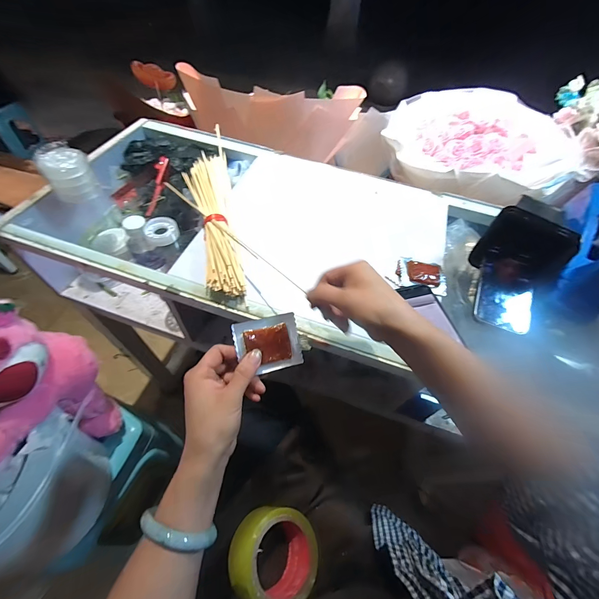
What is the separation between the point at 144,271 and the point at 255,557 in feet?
1.297

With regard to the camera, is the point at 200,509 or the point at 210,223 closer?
the point at 200,509

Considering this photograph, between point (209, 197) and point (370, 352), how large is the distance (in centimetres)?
36.0

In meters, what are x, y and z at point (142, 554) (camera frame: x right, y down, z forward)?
(-0.138, 0.223, 0.260)

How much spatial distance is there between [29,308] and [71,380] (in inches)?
42.61

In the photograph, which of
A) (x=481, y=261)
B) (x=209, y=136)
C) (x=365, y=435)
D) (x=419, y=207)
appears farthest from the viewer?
(x=365, y=435)

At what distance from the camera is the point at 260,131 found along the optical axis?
787 mm

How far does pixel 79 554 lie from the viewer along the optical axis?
51.3cm

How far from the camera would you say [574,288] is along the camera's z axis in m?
0.408

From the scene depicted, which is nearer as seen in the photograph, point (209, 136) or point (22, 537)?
point (22, 537)

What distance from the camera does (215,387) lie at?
0.296m

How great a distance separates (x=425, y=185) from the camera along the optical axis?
77.4cm

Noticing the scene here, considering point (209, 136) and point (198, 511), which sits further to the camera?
point (209, 136)

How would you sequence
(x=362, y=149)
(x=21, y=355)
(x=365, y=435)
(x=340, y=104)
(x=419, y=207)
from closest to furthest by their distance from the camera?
(x=21, y=355) → (x=419, y=207) → (x=340, y=104) → (x=365, y=435) → (x=362, y=149)

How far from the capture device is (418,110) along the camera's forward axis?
87.1cm

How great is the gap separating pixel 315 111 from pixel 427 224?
46.6cm

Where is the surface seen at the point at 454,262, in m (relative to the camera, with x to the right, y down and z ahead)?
(0.279, -0.066, 0.534)

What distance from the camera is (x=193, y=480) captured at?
0.874 ft

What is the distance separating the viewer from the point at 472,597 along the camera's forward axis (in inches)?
7.91

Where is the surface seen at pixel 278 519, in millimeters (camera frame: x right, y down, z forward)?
(-27, 285, 385)

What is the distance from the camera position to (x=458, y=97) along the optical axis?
0.930m

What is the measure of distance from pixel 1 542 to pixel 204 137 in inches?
28.93
